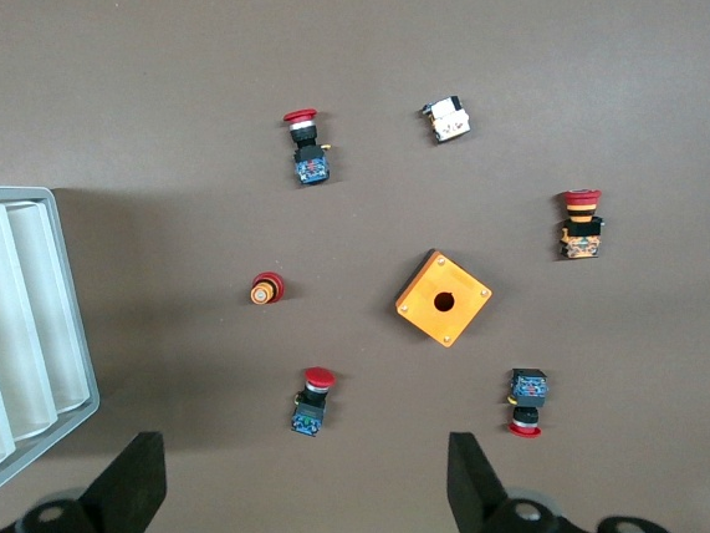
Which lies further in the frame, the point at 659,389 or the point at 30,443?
the point at 659,389

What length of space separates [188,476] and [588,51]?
2.305 feet

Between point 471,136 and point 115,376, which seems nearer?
point 471,136

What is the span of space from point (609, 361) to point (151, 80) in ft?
2.074

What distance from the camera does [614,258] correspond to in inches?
22.18

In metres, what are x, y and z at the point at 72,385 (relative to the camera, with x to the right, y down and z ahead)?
(-0.345, 0.145, 0.573)

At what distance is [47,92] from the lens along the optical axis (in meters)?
0.551

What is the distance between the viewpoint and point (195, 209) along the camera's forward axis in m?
0.568

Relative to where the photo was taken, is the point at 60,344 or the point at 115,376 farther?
the point at 115,376

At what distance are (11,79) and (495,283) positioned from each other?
1.993ft

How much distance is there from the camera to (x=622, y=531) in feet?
0.328

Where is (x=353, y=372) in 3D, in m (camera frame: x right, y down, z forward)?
(-0.002, 0.132, 0.594)

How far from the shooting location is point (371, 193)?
1.835ft

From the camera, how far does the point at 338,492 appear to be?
621 millimetres

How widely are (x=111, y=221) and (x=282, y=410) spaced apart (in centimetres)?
31.2

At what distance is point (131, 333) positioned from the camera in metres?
0.595

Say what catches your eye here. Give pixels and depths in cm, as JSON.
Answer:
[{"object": "orange cube", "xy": [443, 298], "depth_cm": 52.2}, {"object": "red push buttons", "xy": [312, 400], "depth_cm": 57.9}]

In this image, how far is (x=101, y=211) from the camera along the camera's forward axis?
0.571 m
